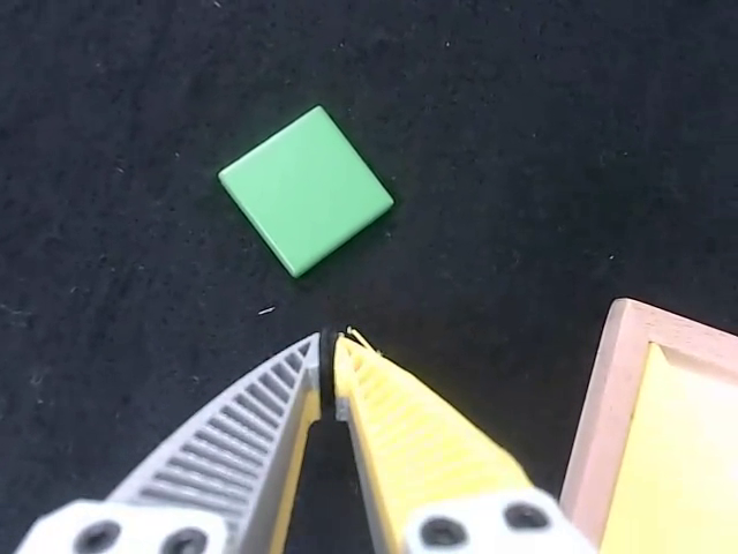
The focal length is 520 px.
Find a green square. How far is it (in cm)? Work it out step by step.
Position in the image: (305, 192)
Endpoints: (267, 138), (345, 242)
Apparent size = sqrt((345 - 267)^2 + (242 - 138)^2) = 130 px
True size: about 3.6 cm
Distance = focal length * true size / apparent size = 520 * 3.6 / 130 = 14.4 cm
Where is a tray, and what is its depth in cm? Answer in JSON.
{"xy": [601, 439], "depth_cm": 14.8}
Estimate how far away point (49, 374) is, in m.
0.139
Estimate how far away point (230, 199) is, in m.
0.149
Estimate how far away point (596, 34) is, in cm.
16.7
